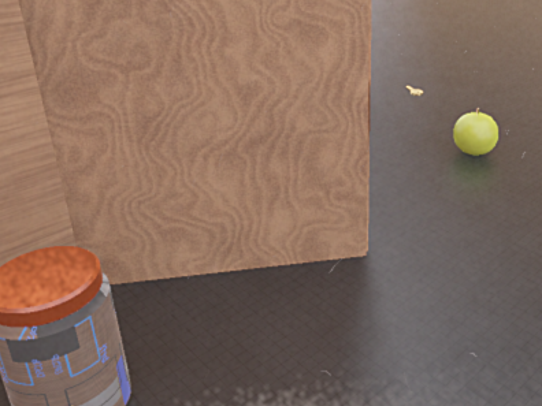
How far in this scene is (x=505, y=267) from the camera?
0.574 m

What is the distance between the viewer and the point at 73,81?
1.657 ft

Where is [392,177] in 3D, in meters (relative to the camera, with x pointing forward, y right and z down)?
(0.752, 0.158, -0.033)

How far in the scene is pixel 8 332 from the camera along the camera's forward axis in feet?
1.328

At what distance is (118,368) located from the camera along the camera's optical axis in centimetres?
45.6

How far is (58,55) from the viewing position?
494mm

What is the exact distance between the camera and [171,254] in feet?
1.956

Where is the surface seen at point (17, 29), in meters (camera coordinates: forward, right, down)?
(0.475, -0.188, -0.133)

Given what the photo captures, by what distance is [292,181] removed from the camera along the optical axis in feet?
1.846

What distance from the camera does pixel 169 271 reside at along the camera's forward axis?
23.85 inches

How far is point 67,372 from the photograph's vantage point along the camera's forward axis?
421mm
